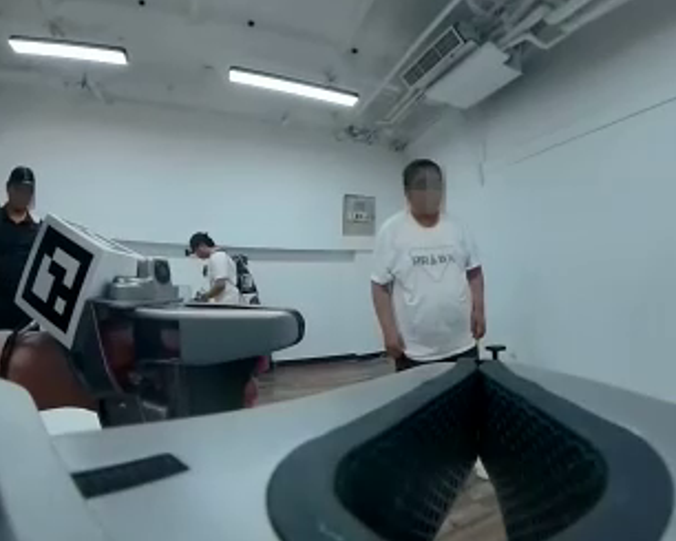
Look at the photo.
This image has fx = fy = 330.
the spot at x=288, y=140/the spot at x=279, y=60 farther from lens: The spot at x=288, y=140
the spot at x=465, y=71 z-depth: 7.7 feet
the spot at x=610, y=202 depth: 5.6 feet
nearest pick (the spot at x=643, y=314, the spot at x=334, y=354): The spot at x=643, y=314
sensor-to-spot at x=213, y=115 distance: 14.1 feet
